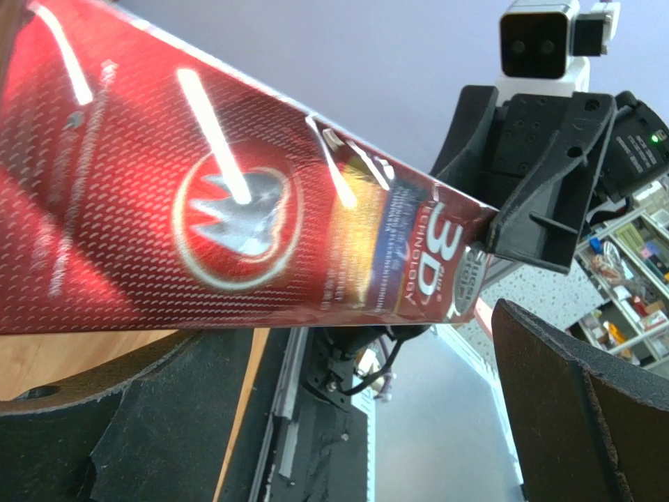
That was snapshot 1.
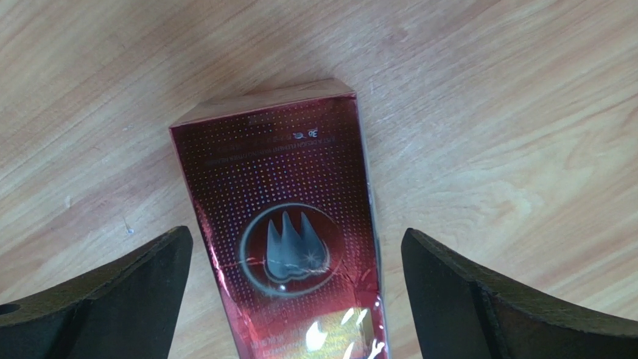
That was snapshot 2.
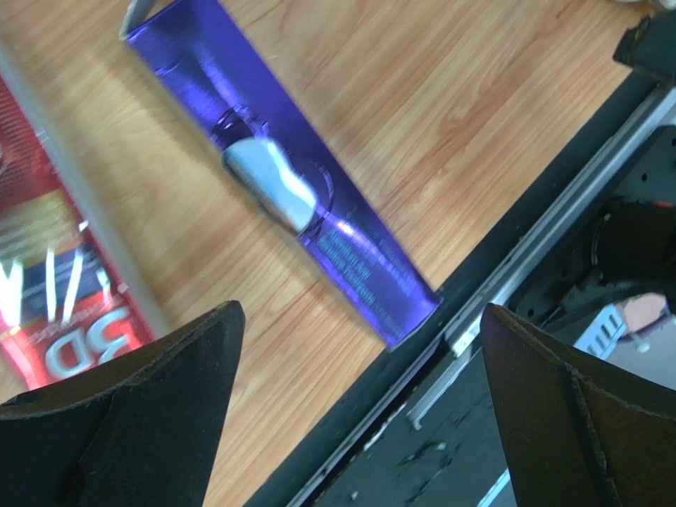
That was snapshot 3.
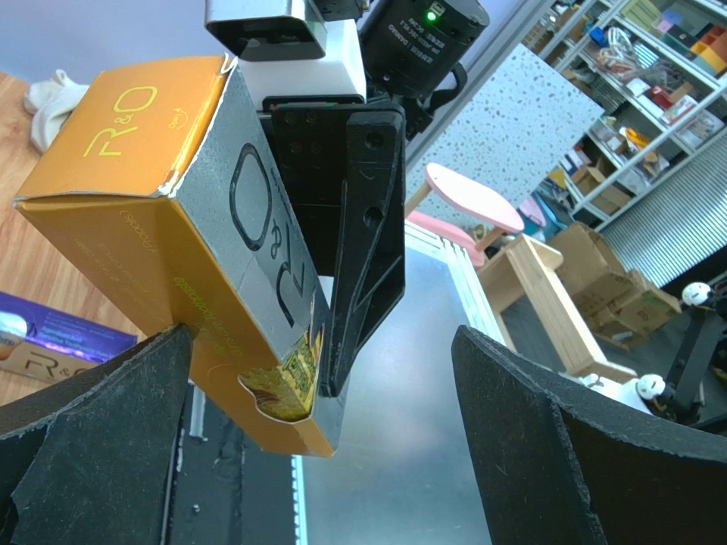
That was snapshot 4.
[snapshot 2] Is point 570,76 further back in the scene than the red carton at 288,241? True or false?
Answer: true
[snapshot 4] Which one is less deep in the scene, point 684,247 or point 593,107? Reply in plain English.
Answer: Going with point 593,107.
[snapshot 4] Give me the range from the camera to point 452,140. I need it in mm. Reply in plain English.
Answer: I'd say 2386 millimetres.
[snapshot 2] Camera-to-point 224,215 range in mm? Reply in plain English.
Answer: About 123 millimetres.
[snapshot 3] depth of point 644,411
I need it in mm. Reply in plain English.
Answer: It's 64 millimetres away.
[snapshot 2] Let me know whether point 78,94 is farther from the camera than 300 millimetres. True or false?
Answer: false
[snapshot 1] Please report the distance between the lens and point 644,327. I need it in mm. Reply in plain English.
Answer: It's roughly 3794 millimetres from the lens.
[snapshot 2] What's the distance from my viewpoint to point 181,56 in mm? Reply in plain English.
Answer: The depth is 144 millimetres.
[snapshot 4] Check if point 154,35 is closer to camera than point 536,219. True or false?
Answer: true
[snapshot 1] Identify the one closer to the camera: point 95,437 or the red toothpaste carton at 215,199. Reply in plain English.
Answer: It's point 95,437.
